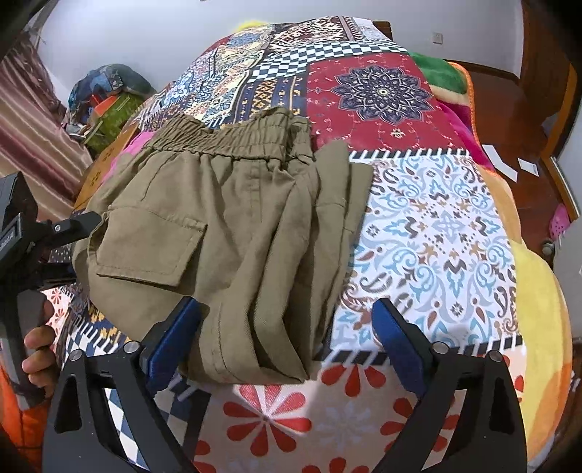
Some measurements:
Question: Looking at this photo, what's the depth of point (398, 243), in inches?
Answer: 4.8

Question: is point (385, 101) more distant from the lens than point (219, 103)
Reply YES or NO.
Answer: NO

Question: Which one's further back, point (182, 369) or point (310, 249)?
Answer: point (310, 249)

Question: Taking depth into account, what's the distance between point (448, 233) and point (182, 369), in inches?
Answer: 6.7

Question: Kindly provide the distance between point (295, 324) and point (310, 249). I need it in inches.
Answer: 1.6

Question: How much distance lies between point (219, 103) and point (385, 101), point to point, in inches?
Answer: 8.8

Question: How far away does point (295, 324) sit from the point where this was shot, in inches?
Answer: 4.1

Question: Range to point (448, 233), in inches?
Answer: 4.5

